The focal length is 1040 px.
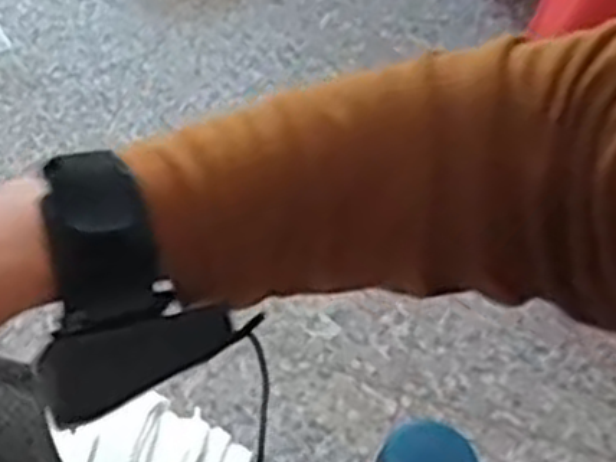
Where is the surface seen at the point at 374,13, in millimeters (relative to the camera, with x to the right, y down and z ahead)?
(71, -251, 1246)

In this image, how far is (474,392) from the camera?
1017mm

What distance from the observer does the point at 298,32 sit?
3.985ft

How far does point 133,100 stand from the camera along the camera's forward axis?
3.748 ft

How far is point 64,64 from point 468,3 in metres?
0.473

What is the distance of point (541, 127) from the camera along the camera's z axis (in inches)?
13.66

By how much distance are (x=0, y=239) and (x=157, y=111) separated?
2.703ft

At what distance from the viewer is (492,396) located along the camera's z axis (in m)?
1.014

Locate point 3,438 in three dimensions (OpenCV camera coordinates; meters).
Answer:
(-0.151, 0.104, 0.501)

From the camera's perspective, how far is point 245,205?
0.348 metres

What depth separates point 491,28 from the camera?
1249 millimetres

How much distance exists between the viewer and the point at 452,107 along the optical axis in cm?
35.1

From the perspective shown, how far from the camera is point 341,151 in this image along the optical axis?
34.9 centimetres

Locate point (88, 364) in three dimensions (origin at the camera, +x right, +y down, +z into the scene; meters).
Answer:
(-0.076, 0.047, 0.353)
